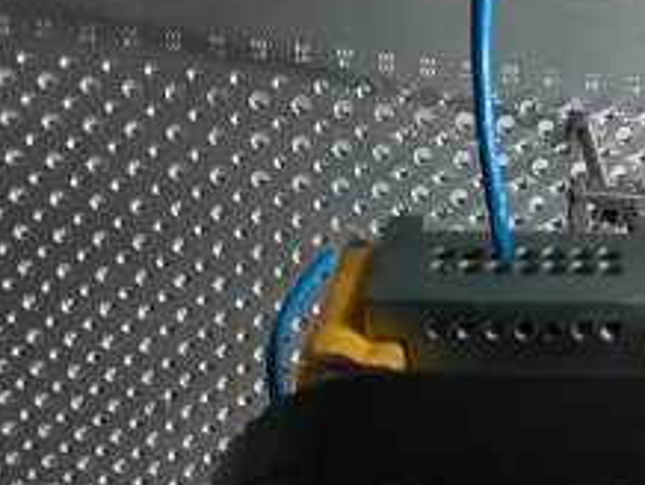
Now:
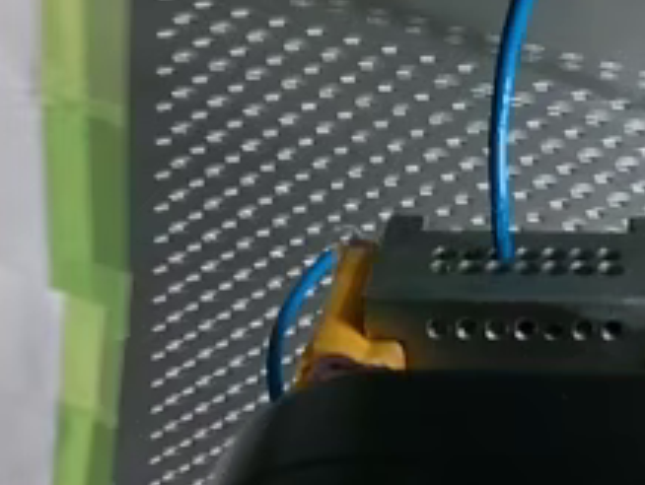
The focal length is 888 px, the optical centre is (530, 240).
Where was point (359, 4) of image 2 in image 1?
[69, 23]
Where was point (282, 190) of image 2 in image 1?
[22, 233]
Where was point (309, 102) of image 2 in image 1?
[31, 133]
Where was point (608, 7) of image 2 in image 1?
out of view
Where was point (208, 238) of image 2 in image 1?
out of view
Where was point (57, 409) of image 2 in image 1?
out of view
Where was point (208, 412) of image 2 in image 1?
out of view
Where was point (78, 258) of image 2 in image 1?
out of view
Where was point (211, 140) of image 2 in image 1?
out of view
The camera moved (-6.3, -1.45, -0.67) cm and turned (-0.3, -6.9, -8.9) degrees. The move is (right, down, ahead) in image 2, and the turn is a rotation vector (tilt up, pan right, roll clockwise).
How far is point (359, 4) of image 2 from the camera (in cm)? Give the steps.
Match in image 1: (69, 23)
Lens distortion: small
With the camera's turn undone = (69, 23) rotated by (0.3, 6.9, 8.9) degrees = (233, -28)
Parallax in x = 233 - 359 = -126 px
Pixels from centre = 233 - 530 = -297 px
Depth = (focal length * move right - pixels from centre * move ahead) / parallax = (888 * (-6.3) - (-297) * (-0.67)) / (-126) = (-5594.4 - 198.99) / (-126) = -5793.39 / (-126) = 46.0 cm
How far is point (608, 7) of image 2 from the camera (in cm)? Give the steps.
Match in image 1: out of view, so can't triangulate
Estimated depth: about 43.6 cm
